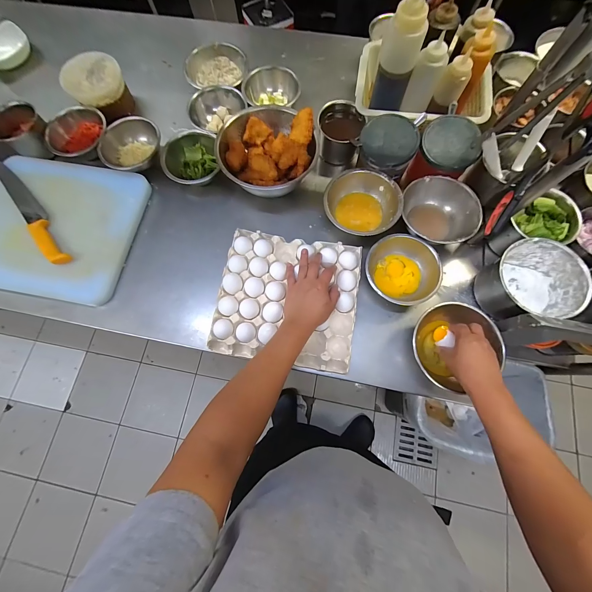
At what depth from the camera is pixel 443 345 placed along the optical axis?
1.827 ft

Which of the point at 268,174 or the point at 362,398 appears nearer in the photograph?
the point at 268,174

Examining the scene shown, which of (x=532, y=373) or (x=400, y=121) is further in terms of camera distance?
(x=532, y=373)

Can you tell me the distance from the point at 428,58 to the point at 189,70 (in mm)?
633

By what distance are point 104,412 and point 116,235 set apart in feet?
4.036

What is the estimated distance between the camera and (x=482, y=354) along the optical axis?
46.5 centimetres

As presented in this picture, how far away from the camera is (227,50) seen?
794 mm

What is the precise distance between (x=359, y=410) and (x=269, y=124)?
4.090 ft

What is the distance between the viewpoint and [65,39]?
3.391ft

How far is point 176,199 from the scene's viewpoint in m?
0.731

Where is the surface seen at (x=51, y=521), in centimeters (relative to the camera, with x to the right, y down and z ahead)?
(-123.5, 113.7, 137.9)

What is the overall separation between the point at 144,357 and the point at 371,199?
1.402 metres

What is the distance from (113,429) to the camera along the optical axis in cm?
140.5

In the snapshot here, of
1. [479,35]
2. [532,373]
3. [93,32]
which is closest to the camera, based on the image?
[479,35]

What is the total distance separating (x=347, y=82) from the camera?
0.846 metres

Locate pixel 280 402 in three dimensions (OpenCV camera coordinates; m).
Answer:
(-0.074, 0.509, 1.312)

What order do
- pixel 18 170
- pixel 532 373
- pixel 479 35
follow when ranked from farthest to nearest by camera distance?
1. pixel 532 373
2. pixel 18 170
3. pixel 479 35

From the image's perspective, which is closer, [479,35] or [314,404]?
[479,35]

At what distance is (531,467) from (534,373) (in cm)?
73.5

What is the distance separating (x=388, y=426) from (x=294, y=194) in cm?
118.3

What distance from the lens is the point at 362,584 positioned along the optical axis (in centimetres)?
20.7

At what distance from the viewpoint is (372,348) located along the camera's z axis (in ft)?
1.970

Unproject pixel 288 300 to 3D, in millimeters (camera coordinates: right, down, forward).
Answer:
(-15, 9, 541)
